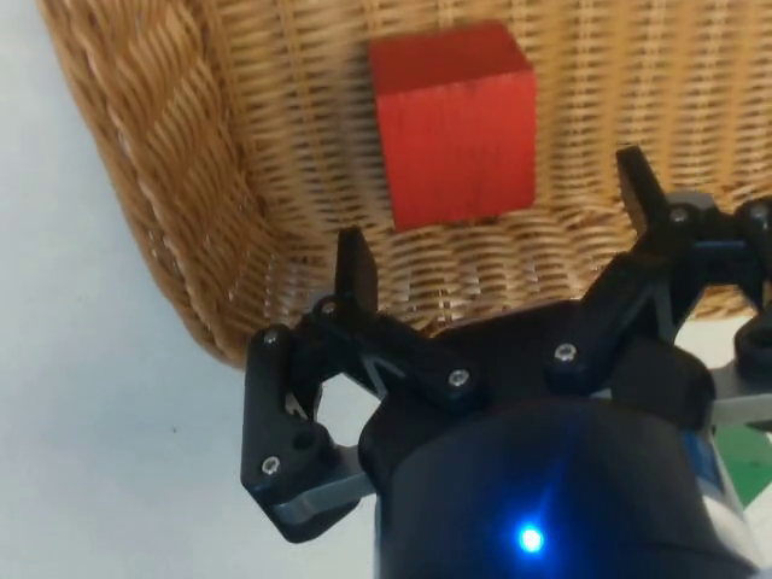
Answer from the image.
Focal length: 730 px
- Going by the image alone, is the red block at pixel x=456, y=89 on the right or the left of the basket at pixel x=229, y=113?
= right
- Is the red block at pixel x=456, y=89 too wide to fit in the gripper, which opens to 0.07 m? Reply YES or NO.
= NO
